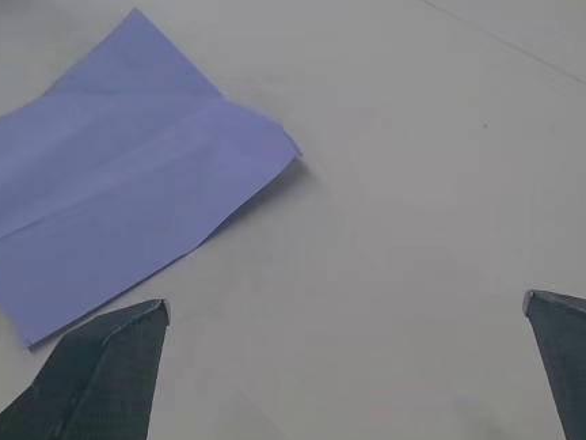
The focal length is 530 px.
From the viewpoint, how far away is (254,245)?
0.203 meters

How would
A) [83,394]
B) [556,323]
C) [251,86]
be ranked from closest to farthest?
[83,394] < [556,323] < [251,86]

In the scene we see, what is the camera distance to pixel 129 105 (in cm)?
25.3

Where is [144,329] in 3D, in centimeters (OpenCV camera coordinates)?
(-2.5, 1.9, 9.0)

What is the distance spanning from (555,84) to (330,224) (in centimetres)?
14.2

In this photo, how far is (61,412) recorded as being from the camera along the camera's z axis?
0.061 metres

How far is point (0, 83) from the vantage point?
0.269 meters

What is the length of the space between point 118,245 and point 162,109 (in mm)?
77

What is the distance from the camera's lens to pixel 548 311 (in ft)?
0.305

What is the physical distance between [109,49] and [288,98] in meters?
0.100

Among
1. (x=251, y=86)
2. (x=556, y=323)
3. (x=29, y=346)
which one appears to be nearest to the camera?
(x=556, y=323)

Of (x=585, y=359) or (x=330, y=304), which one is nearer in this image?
(x=585, y=359)

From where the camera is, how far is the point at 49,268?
0.198 meters

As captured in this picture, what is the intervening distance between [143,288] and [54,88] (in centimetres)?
12.5

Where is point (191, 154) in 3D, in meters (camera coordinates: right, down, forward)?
(-0.043, -0.028, 0.232)

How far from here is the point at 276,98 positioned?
0.829ft

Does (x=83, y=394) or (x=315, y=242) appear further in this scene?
(x=315, y=242)

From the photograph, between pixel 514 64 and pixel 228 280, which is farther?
pixel 514 64

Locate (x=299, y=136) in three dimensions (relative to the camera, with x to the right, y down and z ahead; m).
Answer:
(0.003, -0.036, 0.237)

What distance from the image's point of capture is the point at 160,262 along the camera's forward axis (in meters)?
0.199

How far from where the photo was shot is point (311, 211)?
0.692 ft

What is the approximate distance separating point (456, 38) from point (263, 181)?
0.143m
